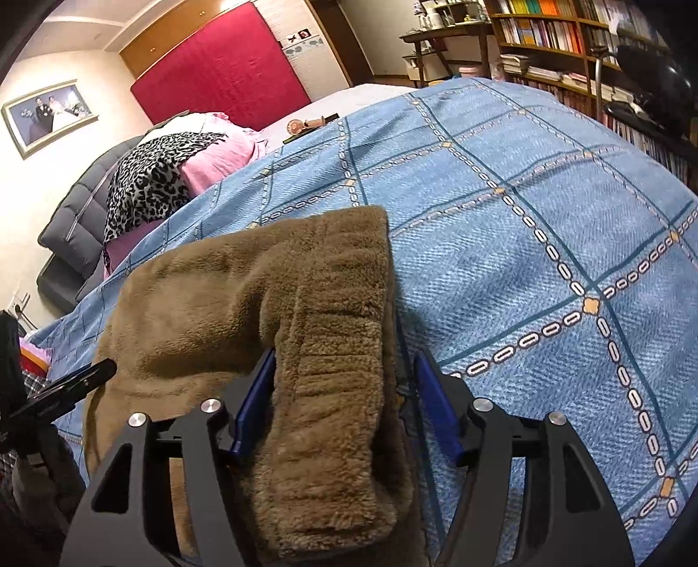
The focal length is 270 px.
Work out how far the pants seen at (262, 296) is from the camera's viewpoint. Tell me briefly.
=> The pants seen at (262, 296) is at a depth of 11.0 centimeters.
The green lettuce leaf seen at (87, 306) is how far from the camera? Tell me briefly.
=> No green lettuce leaf in view, so I can't say.
